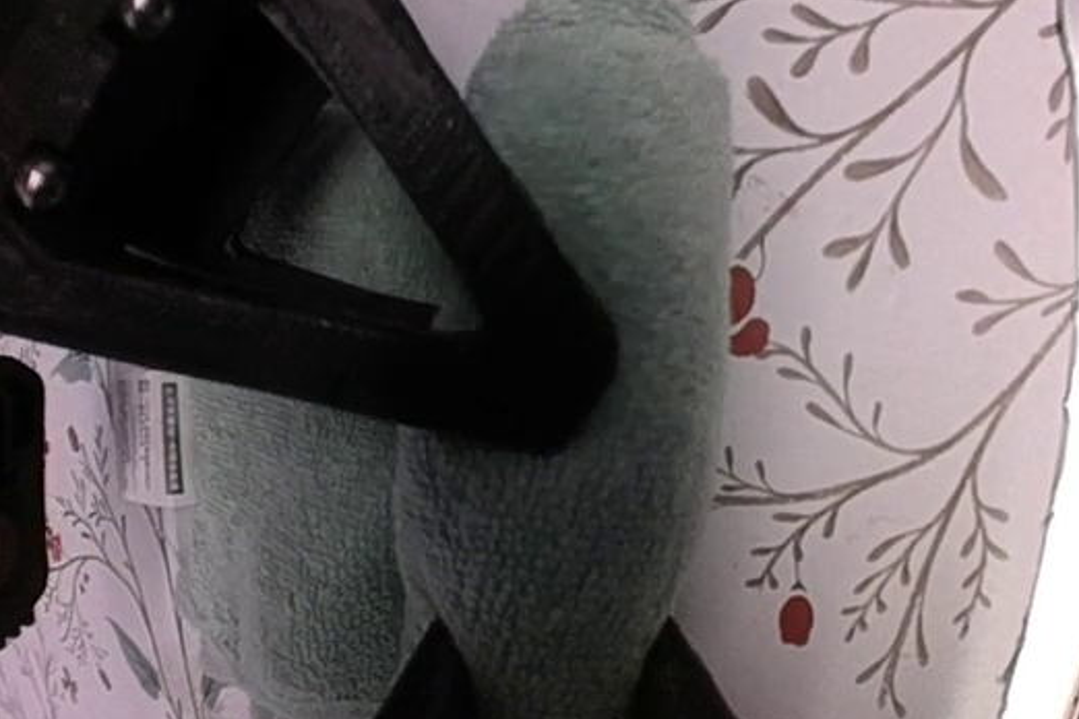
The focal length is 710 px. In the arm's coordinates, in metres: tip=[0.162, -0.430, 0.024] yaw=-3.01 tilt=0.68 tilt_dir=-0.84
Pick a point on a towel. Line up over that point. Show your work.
Towel: pixel (546, 560)
Where the gripper would land: (554, 644)
Offset right in the picture ≈ 0.008 m
Offset up in the picture ≈ 0.020 m
Picture right, in the arm's axes = (cos(yaw), sin(yaw)) = (cos(-3.01), sin(-3.01)) = (-0.991, -0.131)
Picture up, in the arm's axes = (-sin(yaw), cos(yaw)) = (0.131, -0.991)
Move = offset right × picture right + offset up × picture up = 0.008 × (-0.991, -0.131) + 0.020 × (0.131, -0.991) = (-0.005, -0.021) m
Target = tip + move = (0.162, -0.430) + (-0.005, -0.021) = (0.157, -0.451) m
Length of the move = √((-0.005)² + (-0.021)²) = 0.022 m
Lined up before moving (within 0.02 m)? 0.022 ≥ 0.02, so no
